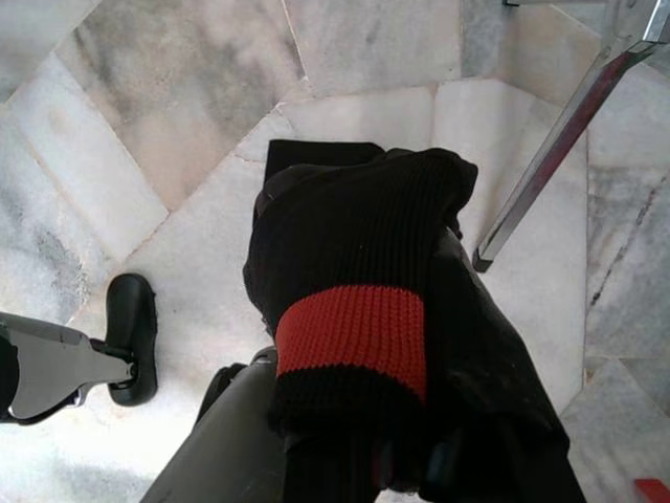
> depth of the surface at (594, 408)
Around 0.654 m.
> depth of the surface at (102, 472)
Around 0.661 m.
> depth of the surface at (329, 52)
Around 0.651 m.
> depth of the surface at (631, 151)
Around 0.652 m.
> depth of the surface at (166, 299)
Around 0.652 m.
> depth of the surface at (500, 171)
Around 0.651 m.
